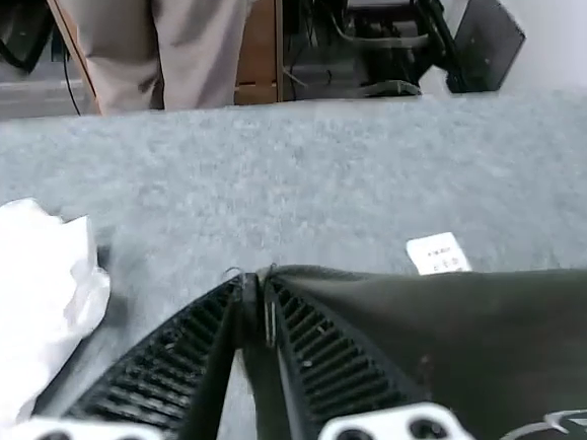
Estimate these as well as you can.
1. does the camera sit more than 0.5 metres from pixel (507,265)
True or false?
False.
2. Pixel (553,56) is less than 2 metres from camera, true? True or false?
True.
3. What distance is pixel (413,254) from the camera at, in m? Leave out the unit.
0.384
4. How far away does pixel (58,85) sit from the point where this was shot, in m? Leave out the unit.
1.483
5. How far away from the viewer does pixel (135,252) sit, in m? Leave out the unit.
0.404
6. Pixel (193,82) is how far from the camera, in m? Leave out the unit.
0.848
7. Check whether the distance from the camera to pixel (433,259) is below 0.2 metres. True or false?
False.
